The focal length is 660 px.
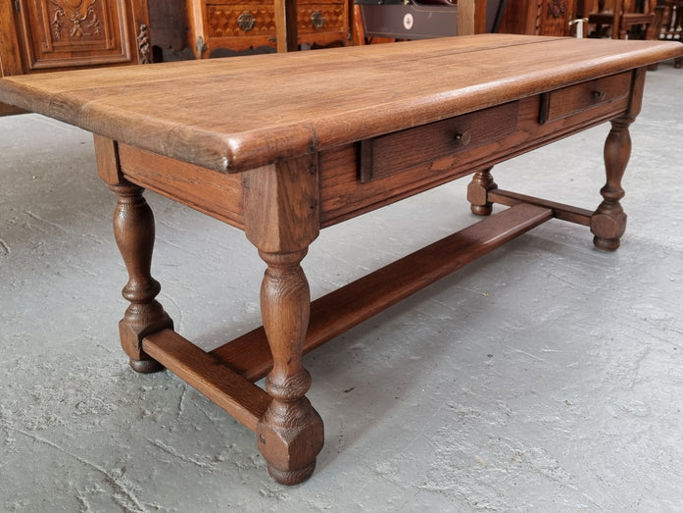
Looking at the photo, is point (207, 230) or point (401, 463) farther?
point (207, 230)

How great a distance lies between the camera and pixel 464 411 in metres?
1.37

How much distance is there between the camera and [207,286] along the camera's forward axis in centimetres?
195

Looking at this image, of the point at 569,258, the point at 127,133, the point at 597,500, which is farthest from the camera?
the point at 569,258

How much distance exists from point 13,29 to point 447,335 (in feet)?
9.71

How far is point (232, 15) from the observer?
4697 mm

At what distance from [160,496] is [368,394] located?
1.60 feet

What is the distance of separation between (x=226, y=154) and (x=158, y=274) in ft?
4.28

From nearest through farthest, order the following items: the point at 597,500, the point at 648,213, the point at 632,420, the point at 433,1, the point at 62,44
1. the point at 597,500
2. the point at 632,420
3. the point at 648,213
4. the point at 62,44
5. the point at 433,1

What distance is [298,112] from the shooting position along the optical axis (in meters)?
0.97

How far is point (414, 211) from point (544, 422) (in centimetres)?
137

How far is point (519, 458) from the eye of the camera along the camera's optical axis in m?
1.23

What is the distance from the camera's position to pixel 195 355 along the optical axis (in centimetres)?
138

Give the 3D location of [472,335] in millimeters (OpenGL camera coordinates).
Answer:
(334, -202, -1677)

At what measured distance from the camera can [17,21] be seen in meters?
3.43

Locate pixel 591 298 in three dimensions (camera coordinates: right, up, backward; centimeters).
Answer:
(71, -12, -188)

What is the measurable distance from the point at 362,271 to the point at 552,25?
4.32m

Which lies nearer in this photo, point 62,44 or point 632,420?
point 632,420

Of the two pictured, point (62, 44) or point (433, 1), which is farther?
point (433, 1)

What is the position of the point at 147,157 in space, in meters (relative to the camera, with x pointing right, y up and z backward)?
(-0.35, 0.18, -1.19)

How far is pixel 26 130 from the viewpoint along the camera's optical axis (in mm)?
3893

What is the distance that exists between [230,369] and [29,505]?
1.37ft

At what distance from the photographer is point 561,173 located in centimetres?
313
